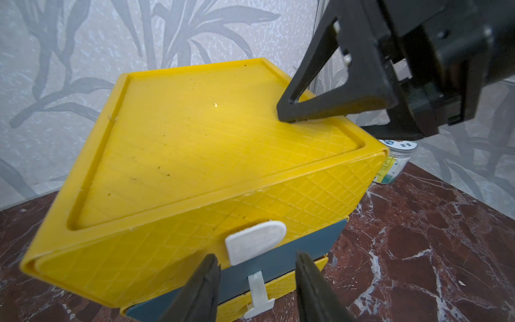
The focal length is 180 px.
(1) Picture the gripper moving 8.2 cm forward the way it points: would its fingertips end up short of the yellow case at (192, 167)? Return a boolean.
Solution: False
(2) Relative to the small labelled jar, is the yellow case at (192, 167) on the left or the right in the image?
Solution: Left.
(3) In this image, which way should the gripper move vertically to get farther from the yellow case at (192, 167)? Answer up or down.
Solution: Down.
